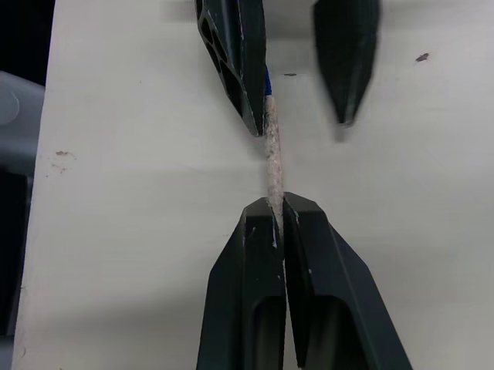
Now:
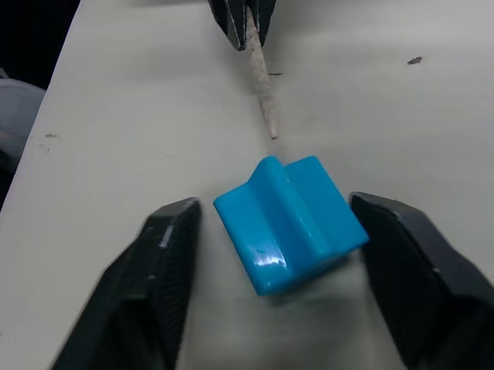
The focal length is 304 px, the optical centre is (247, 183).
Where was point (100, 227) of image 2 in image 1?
[139, 252]
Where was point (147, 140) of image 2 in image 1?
[169, 155]
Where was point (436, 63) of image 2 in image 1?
[441, 60]
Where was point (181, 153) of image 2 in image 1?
[208, 167]
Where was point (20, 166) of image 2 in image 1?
[35, 187]
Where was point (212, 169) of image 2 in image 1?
[242, 184]
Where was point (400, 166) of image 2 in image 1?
[417, 171]
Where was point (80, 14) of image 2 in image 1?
[62, 0]
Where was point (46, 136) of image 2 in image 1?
[57, 153]
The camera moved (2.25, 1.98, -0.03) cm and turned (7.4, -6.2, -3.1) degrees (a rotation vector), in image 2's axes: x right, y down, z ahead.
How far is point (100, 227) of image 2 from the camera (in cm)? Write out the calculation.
Same point in image 1: (139, 252)
Lens distortion: small
Without the rotation = (139, 252) rotated by (-7.4, 6.2, 3.1) degrees = (167, 287)
Shift in x = 167 − 100 = 67 px
Pixels from centre = 167 − 247 = -80 px
Depth = (focal length × move right − pixels from centre × move ahead) / shift = (304 × 2.25 − (-80) × (-0.03)) / 67 = (684 − 2.4) / 67 = 681.6 / 67 = 10.2 cm
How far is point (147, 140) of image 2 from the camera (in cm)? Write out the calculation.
Same point in image 1: (169, 155)
Lens distortion: small
Without the rotation = (169, 155) rotated by (-7.4, 6.2, 3.1) degrees = (204, 191)
Shift in x = 204 − 147 = 57 px
Pixels from centre = 204 − 247 = -43 px
Depth = (focal length × move right − pixels from centre × move ahead) / shift = (304 × 2.25 − (-43) × (-0.03)) / 57 = (684 − 1.29) / 57 = 682.71 / 57 = 12.0 cm
